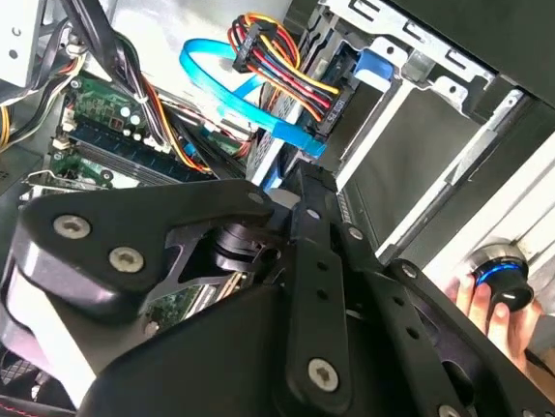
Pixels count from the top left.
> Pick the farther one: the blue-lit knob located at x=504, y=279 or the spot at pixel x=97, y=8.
The blue-lit knob located at x=504, y=279.
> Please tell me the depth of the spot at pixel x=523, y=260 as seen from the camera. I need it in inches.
16.8 in from the camera.
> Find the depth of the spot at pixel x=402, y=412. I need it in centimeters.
Maybe 7.0 cm.
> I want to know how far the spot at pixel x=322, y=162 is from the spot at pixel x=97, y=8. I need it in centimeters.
Somewhere around 13.6 cm.
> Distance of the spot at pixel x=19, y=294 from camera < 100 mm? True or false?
True.
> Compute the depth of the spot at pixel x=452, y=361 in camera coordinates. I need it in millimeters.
Its depth is about 100 mm.
